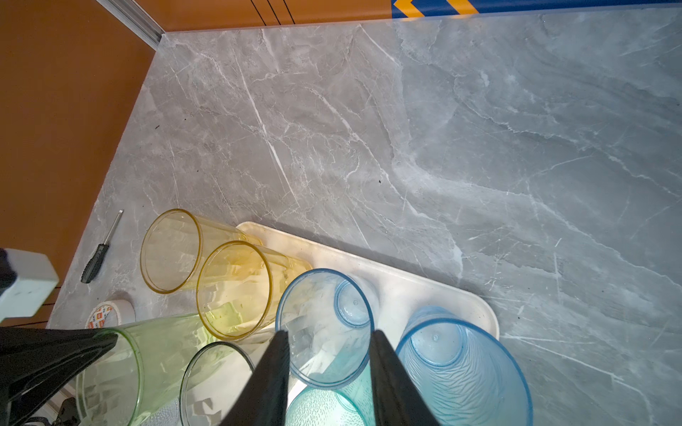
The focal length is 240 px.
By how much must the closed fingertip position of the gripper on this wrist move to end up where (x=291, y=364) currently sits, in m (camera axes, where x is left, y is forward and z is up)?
(0.032, 0.099, -0.069)

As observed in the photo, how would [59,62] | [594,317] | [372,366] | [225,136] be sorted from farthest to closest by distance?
[59,62], [225,136], [594,317], [372,366]

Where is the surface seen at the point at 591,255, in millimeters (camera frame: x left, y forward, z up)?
(-282, 261, -51)

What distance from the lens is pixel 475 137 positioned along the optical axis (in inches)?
12.74

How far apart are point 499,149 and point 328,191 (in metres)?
0.24

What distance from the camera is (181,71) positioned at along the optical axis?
1.787 feet

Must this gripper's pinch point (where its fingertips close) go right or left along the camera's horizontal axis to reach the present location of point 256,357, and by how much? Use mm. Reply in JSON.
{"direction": "left", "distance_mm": 66}

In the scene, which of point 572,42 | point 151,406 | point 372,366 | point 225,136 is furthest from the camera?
point 225,136

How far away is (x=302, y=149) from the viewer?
40.2 cm

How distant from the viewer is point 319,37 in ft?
1.46

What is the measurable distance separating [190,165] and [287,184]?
0.22m

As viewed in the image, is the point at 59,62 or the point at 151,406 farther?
the point at 59,62

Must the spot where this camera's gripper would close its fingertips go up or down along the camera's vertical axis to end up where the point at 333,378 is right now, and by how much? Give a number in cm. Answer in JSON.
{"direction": "down", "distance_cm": 7.6}

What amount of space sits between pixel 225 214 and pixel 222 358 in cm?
24.9

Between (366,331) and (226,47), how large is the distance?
583mm

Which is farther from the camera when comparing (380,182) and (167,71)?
(167,71)

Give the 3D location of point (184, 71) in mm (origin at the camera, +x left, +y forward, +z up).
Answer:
(335, 542, 284)

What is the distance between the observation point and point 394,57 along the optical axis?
38.8cm

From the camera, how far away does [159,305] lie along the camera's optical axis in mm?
421

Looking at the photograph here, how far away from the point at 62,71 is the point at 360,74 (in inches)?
24.64

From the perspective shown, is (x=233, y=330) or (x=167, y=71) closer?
(x=233, y=330)

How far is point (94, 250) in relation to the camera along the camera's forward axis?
50.1 cm

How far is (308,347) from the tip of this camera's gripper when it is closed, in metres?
0.15

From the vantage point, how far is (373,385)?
0.09 metres

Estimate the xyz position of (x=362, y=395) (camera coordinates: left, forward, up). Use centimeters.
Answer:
(-2.6, 21.3, -15.8)

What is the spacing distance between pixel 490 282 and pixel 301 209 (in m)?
0.27

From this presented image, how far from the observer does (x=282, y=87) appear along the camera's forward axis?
445 mm
